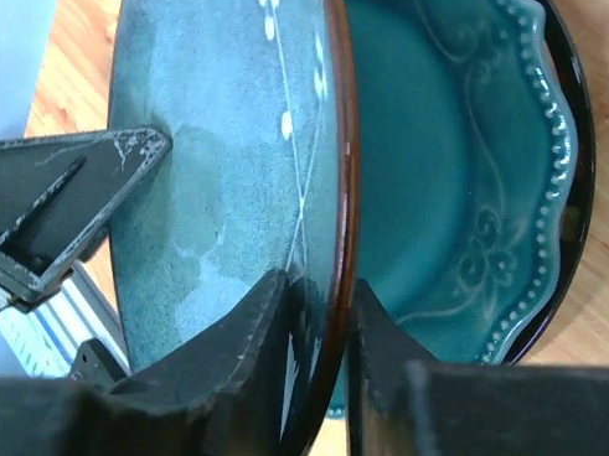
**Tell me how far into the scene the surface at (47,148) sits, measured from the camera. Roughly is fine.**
Approximately 9 inches

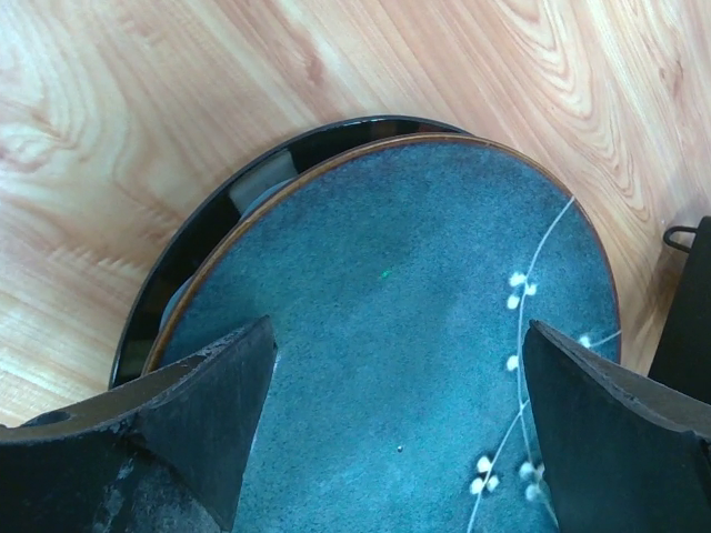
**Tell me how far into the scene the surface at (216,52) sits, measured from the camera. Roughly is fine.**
Approximately 7 inches

